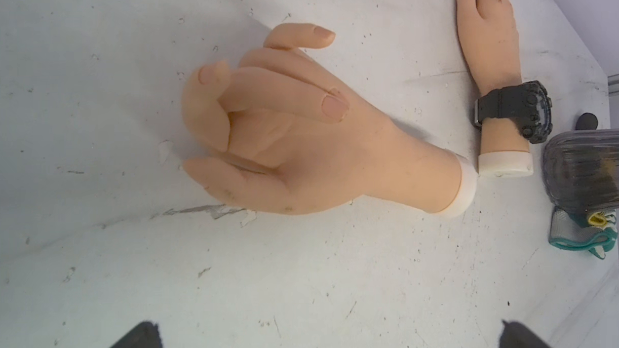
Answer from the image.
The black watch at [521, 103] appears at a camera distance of 31 cm.
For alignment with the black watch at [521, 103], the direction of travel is right.
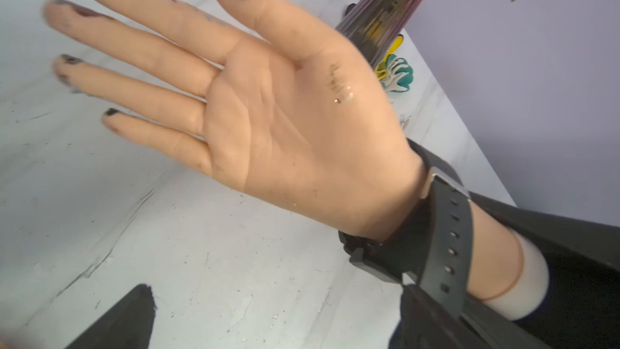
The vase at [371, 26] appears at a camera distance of 41 cm.
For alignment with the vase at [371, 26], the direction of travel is right.
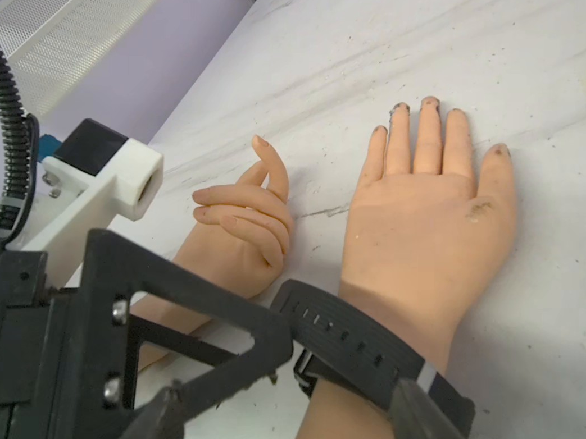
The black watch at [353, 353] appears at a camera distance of 15 cm.
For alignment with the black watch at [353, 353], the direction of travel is right.
